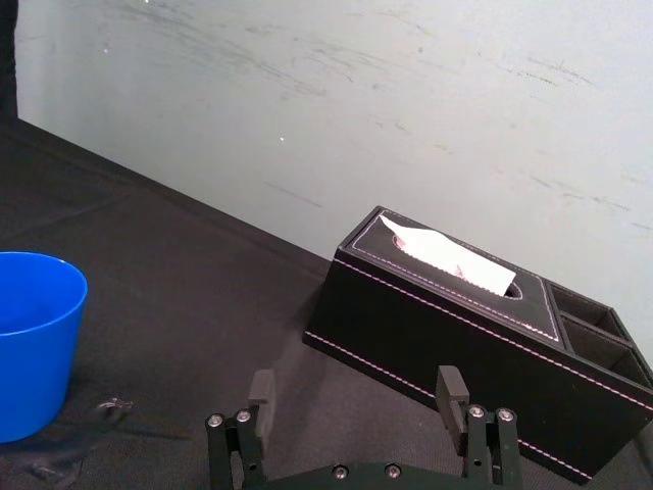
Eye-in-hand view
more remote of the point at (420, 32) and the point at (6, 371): the point at (420, 32)
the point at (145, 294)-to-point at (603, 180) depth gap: 23.9cm
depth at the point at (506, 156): 60.2cm
